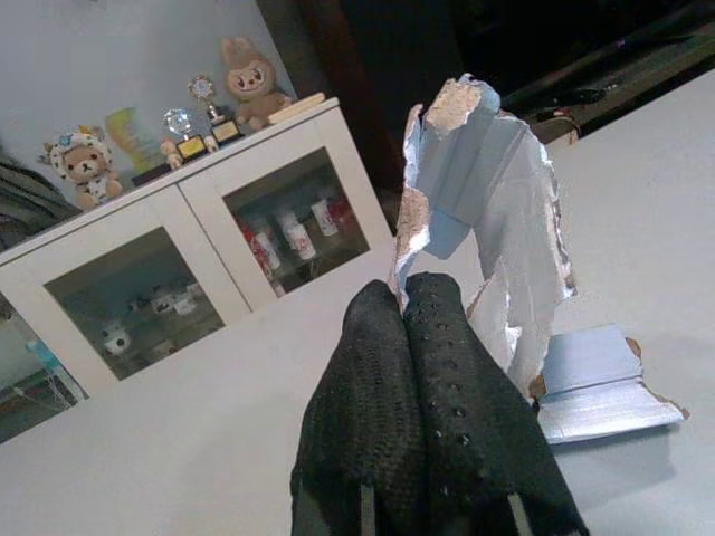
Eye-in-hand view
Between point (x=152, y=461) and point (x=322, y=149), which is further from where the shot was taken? Point (x=322, y=149)
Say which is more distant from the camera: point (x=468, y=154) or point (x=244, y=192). Point (x=244, y=192)
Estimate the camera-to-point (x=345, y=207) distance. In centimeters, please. About 103.1 cm
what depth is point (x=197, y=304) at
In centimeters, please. About 99.9 cm
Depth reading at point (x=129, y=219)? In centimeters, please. About 87.5 cm
